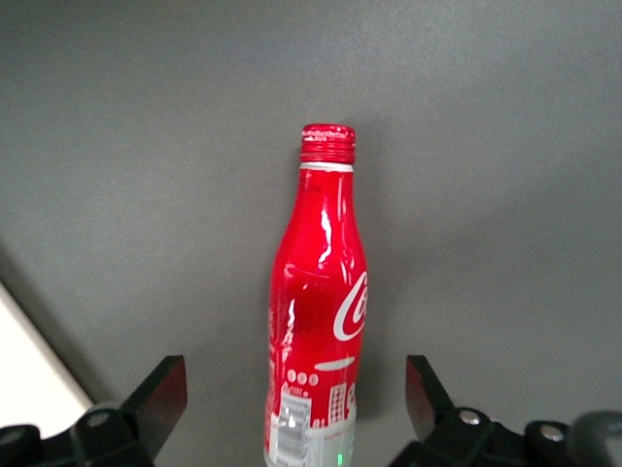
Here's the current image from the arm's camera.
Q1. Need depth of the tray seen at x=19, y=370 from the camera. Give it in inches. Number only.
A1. 9.0

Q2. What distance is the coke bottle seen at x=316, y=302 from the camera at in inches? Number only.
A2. 6.9

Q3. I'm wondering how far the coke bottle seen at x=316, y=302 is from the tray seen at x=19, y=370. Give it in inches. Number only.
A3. 7.8

